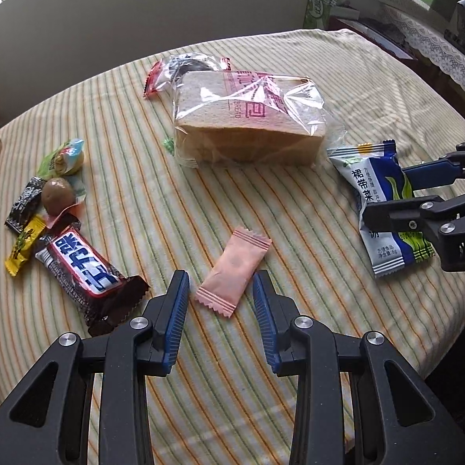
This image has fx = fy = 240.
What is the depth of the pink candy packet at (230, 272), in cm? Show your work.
Actual span ≈ 5.0 cm
Edge pixels: (210, 309), (254, 232)
Span in pixels = √((254 - 210)² + (309 - 232)²) = 89 px
Depth = focal length × actual span / span in pixels = 240 × 5.0 / 89 = 13.5 cm
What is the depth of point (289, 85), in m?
0.158
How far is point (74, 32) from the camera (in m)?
0.413
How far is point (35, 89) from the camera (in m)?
0.473
